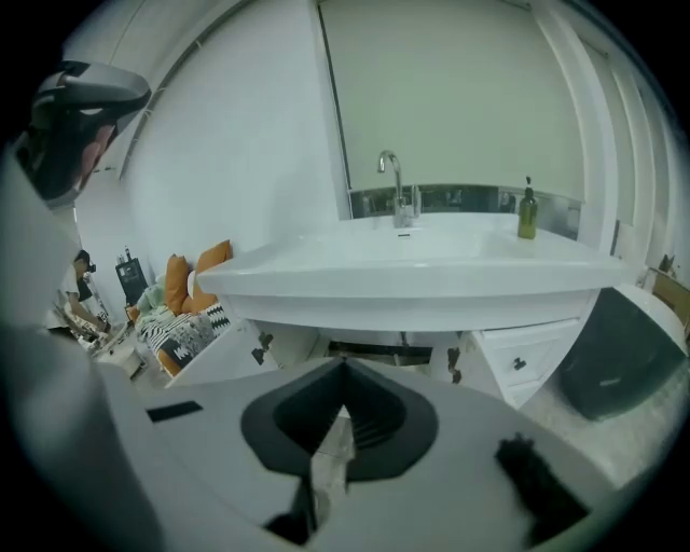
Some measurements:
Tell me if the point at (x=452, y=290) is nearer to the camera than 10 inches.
Yes.
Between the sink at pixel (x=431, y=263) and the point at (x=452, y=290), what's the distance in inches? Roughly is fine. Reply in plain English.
In the real scene, the sink at pixel (x=431, y=263) and the point at (x=452, y=290) are separated by 2 inches, point to point.
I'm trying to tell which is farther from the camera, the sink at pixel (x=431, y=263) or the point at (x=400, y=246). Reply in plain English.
Depth comparison of the sink at pixel (x=431, y=263) and the point at (x=400, y=246): the farther is the point at (x=400, y=246).
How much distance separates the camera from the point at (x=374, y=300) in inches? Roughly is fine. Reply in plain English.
Measured from the camera, the point at (x=374, y=300) is 10 inches away.
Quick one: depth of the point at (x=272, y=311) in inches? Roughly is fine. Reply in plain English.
The estimated depth of the point at (x=272, y=311) from the camera is 13 inches.
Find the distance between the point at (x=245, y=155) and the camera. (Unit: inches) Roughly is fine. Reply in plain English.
The point at (x=245, y=155) has a depth from the camera of 24 inches.
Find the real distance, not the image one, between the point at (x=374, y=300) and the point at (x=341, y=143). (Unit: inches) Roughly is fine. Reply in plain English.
The direct distance between the point at (x=374, y=300) and the point at (x=341, y=143) works out to 32 inches.
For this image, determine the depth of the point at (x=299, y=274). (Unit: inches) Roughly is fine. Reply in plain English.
Along the camera's viewing axis, the point at (x=299, y=274) is 9 inches out.
